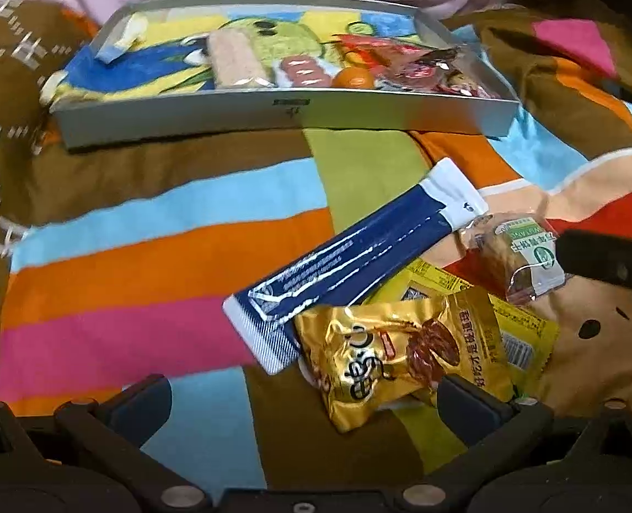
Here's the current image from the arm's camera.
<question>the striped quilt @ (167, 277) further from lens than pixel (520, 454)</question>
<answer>yes</answer>
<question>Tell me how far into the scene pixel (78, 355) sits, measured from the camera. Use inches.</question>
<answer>Looks like 6.9in.</answer>
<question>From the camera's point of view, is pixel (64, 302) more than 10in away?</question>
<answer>no</answer>
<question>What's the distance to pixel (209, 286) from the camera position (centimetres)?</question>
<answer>Roughly 20.7cm from the viewpoint.</answer>
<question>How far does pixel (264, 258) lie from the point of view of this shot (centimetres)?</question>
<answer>The depth is 22.1cm.</answer>
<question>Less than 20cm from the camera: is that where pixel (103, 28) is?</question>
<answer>no</answer>
